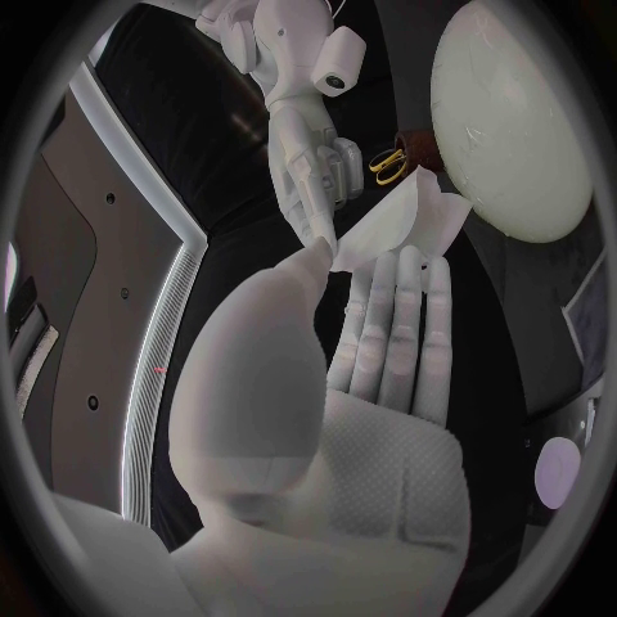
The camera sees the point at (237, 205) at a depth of 43 in.
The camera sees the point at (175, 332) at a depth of 43 in.
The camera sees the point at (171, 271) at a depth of 43 in.
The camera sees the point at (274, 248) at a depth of 34 in.
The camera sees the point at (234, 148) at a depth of 31 in.
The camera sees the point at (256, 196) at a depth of 40 in.
